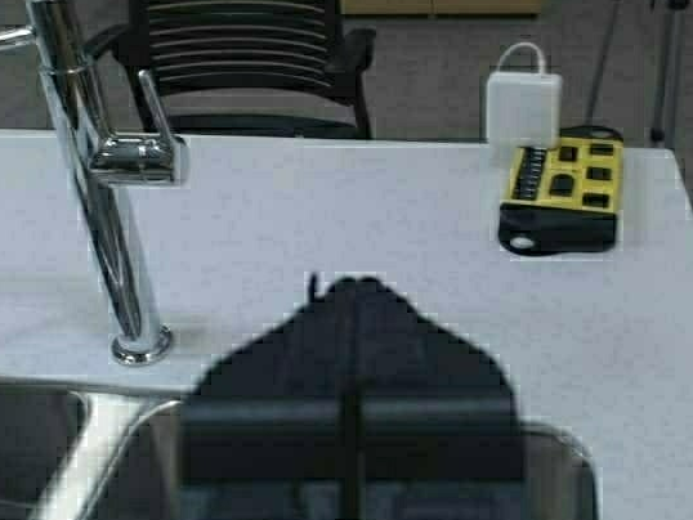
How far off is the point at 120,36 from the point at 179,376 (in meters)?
1.209

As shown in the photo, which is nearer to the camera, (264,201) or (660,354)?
(660,354)

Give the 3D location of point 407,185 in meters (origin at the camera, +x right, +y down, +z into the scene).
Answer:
(0.070, -0.085, 0.941)

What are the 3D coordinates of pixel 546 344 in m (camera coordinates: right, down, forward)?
(0.169, 0.072, 0.691)

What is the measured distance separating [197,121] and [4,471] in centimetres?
126.3

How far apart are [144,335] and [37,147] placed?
0.493 meters

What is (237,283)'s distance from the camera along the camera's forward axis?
0.802m

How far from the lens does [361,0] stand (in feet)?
12.486

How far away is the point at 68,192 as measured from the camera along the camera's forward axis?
97.8 cm

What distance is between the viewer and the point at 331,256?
0.830m

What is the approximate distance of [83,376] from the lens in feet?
2.301

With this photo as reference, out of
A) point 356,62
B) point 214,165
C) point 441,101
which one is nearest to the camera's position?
point 214,165

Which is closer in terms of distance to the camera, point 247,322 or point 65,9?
point 65,9

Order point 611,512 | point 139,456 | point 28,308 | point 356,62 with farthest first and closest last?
point 356,62
point 28,308
point 139,456
point 611,512

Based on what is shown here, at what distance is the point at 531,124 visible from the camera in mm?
912

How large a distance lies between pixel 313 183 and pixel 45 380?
38.5 cm

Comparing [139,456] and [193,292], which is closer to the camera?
[139,456]

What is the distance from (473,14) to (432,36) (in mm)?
338

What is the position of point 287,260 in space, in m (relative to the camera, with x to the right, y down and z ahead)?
(-0.058, 0.001, 0.828)

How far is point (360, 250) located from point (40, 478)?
0.363 metres

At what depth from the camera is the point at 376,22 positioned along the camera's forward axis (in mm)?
3879

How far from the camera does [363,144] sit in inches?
40.96

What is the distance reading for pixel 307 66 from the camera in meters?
1.757
